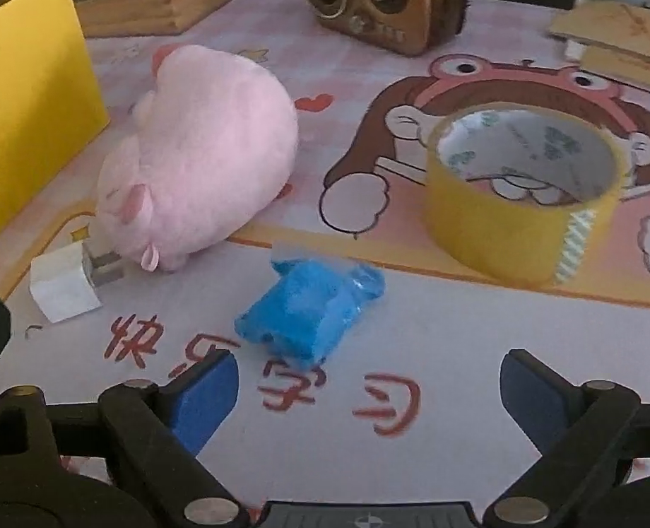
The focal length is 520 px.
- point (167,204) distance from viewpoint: 207mm.
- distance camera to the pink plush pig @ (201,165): 209mm.
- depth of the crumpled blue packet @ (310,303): 191mm.
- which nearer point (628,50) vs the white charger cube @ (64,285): The white charger cube @ (64,285).
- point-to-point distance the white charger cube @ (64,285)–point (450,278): 168mm.
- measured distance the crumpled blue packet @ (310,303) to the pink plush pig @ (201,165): 73mm.
